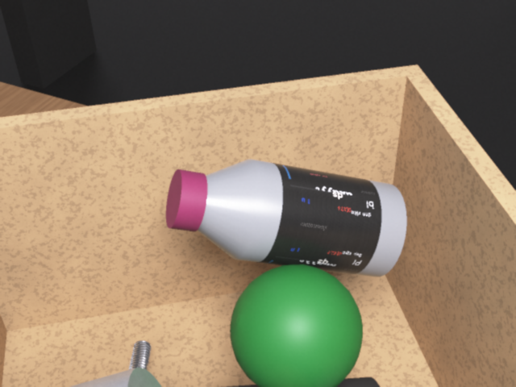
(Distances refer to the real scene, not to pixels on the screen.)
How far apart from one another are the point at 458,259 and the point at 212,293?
19.3cm

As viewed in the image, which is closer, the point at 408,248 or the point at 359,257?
the point at 359,257

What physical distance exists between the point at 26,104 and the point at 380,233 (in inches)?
19.41

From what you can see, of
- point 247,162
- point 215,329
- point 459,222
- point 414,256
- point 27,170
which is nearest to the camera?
point 247,162

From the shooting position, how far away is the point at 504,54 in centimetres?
219.2

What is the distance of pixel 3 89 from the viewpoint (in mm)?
752

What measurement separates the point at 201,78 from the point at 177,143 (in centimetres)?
173.2

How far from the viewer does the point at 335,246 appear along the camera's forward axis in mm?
352

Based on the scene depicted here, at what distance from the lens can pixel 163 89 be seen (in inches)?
81.61

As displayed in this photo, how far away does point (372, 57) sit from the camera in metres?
2.19

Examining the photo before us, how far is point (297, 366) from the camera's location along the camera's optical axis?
320 millimetres

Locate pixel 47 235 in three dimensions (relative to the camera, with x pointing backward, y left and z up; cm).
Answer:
(-44.4, 13.4, -2.7)

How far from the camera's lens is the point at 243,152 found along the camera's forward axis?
435 millimetres

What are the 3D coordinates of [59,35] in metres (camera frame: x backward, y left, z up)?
(-2.081, 0.595, 0.474)

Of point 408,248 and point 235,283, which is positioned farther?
point 235,283

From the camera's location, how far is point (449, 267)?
0.40 m

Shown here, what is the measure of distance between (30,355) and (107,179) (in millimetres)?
143
